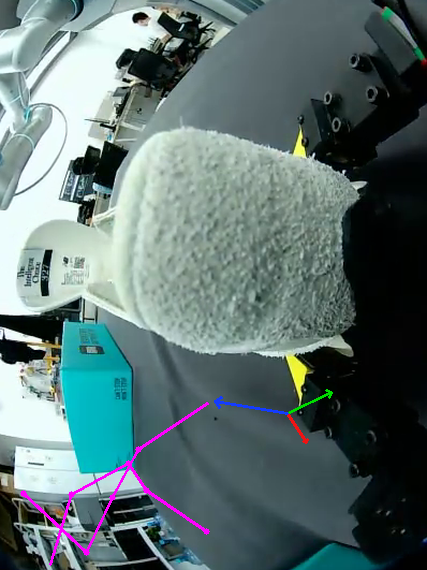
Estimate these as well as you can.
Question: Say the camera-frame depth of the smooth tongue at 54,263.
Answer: Approximately 0.4 ft.

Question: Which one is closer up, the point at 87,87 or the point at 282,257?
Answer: The point at 282,257 is nearer.

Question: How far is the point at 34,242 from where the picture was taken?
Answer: Somewhere near 0.4 ft.

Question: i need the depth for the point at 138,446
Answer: I'd say 1.2 ft.

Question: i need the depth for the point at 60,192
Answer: I'd say 7.7 ft.

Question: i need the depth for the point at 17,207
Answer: Its depth is about 6.7 ft.

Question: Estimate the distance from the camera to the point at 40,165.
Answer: 7.1 ft.

